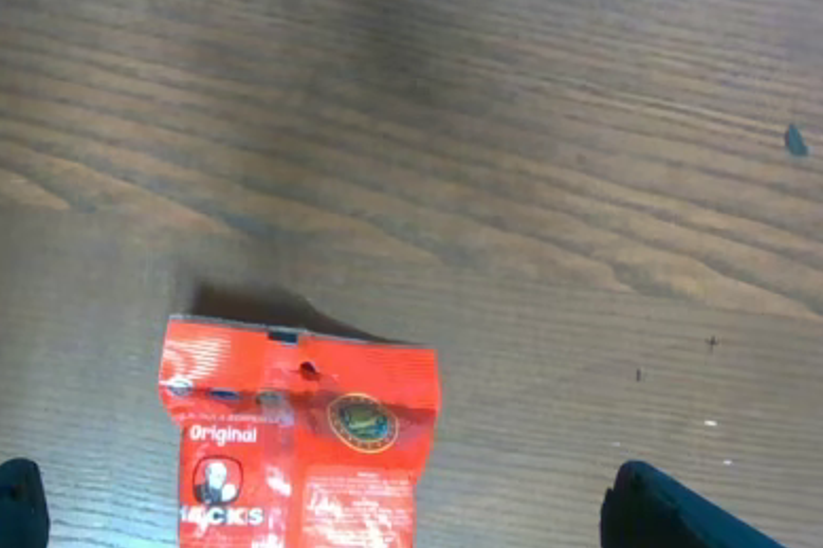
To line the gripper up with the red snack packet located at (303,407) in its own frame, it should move 1 centimeter to the left and 9 centimeters down.
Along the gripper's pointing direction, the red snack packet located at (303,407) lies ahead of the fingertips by 13 centimeters.
